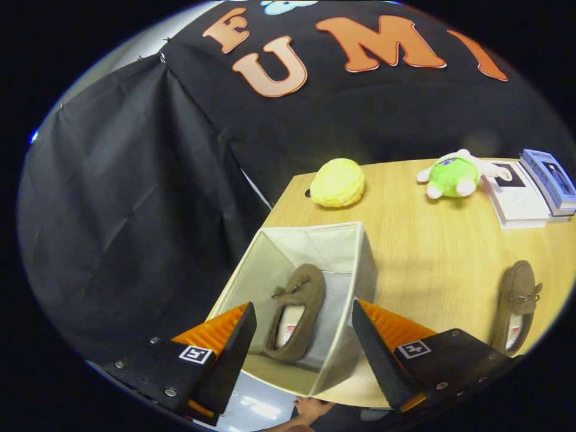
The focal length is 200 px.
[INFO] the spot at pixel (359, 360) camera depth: 21 cm.
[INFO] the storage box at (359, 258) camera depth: 21 cm.
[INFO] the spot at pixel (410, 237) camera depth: 36 cm.
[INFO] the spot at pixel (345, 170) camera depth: 50 cm.
